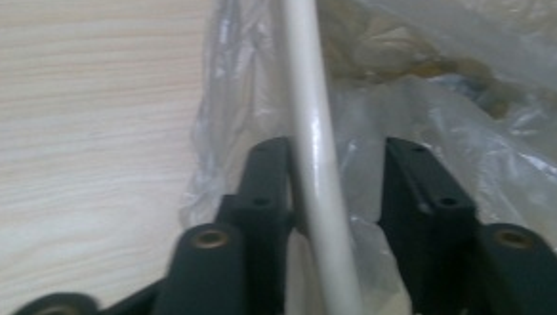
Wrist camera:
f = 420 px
* **closer one (point (x=548, y=69), point (x=140, y=121)):** Point (x=548, y=69)
* **measured depth of point (x=308, y=107):** 9 centimeters
* **Distance (point (x=548, y=69), point (x=100, y=279)):** 24 centimeters
* **point (x=422, y=193) camera depth:** 8 centimeters
* **camera depth of point (x=256, y=296):** 7 centimeters
* **depth reading for point (x=100, y=279):** 22 centimeters
